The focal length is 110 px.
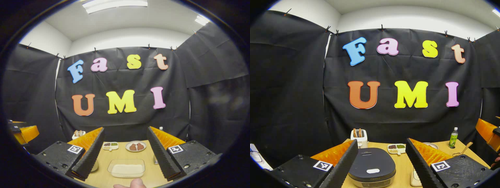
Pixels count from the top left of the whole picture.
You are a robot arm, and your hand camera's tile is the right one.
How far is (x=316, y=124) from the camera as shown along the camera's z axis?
0.86 meters

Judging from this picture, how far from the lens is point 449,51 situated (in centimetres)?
81.2

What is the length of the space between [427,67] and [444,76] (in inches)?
7.93

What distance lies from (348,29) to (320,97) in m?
0.97

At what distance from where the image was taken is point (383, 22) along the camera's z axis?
1.02 metres

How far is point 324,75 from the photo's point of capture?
983 mm

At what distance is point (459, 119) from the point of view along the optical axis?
0.76 m

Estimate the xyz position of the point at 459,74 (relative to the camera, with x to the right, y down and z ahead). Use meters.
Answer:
(0.827, -0.225, 0.768)

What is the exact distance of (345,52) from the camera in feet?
3.21

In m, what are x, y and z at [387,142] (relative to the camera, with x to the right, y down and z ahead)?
(0.117, 0.542, 0.933)

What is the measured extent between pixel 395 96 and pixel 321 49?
940 millimetres

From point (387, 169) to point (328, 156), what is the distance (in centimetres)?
30.7

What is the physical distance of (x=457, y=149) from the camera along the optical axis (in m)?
0.51

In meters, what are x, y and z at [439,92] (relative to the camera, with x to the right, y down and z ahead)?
(0.614, -0.024, 0.861)

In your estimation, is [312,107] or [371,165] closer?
[371,165]

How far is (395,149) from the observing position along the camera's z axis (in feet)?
2.25

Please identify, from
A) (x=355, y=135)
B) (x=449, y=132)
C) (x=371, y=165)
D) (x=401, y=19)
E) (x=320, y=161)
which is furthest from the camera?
(x=401, y=19)

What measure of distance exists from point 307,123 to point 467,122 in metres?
1.54

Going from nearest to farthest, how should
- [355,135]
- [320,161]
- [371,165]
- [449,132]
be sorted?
[320,161], [371,165], [355,135], [449,132]

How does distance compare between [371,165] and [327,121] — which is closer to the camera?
[371,165]

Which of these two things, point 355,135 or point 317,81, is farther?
point 317,81

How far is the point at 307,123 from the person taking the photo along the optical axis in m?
0.78

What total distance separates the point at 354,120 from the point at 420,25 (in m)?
1.43
